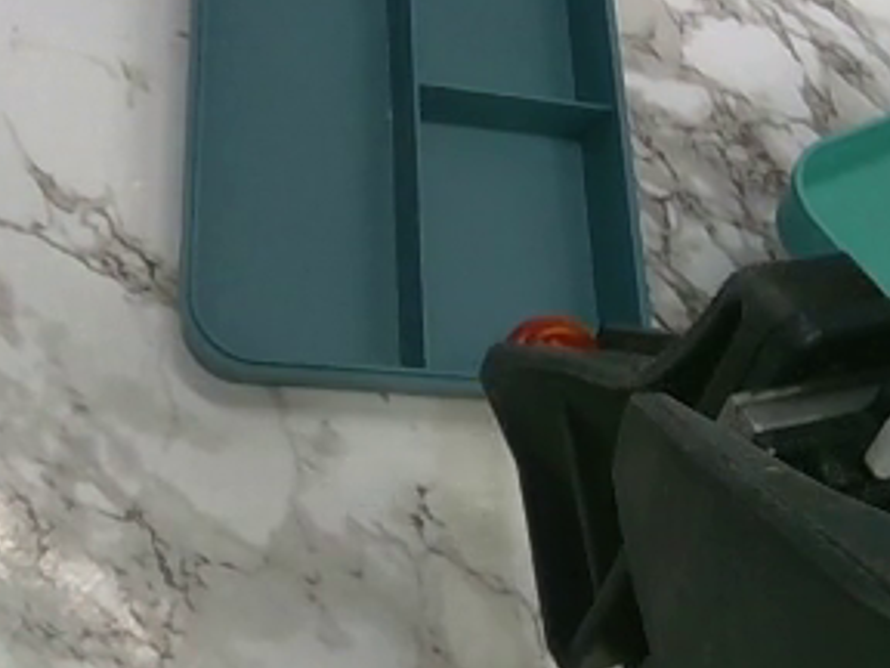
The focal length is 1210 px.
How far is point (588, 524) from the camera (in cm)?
23.4
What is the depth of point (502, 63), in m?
0.458
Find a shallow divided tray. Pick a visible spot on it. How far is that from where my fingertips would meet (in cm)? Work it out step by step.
Where the fingertips would meet: pixel (252, 427), depth ≈ 14.9 cm
Shallow divided tray: pixel (409, 168), depth ≈ 42.1 cm
Forward = object depth − fingertip depth = 42.1 − 14.9 = 27.2 cm
Right of the fingertips ≈ 4.3 cm
Down from the fingertips ≈ -5.6 cm
Distance = √(forward² + right² + down²) = √(27.2² + 4.3² + (-5.6)²) = 28.1 cm
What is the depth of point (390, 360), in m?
0.403
